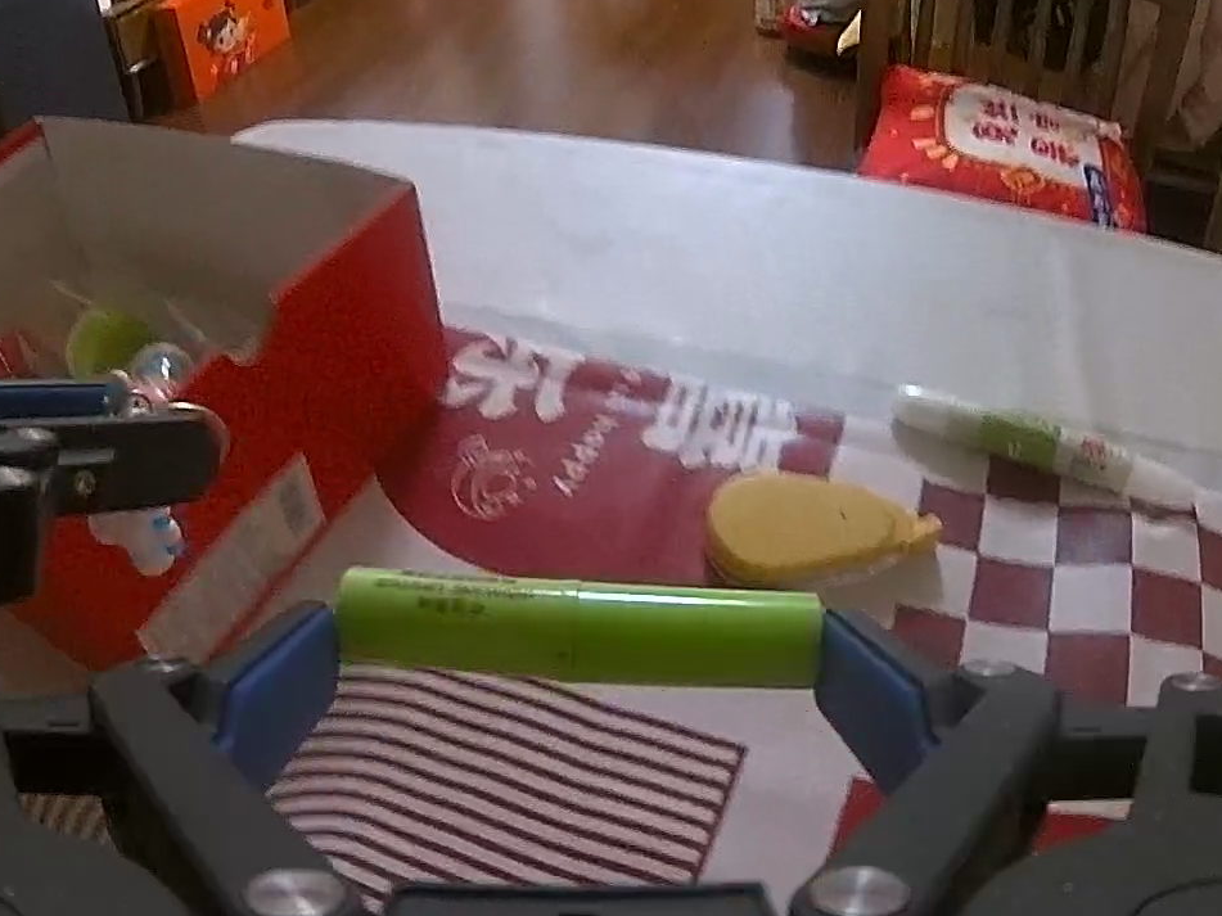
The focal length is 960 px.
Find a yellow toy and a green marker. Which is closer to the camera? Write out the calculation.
Yellow toy: pixel (775, 526), depth ≈ 34.6 cm
Green marker: pixel (482, 623), depth ≈ 13.3 cm
Compare the depths: 13.3 < 34.6
Answer: green marker
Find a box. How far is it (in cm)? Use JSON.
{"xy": [217, 21], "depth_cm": 241.1}
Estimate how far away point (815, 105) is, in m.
2.215
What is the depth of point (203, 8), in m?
2.343
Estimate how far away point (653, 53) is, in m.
2.491
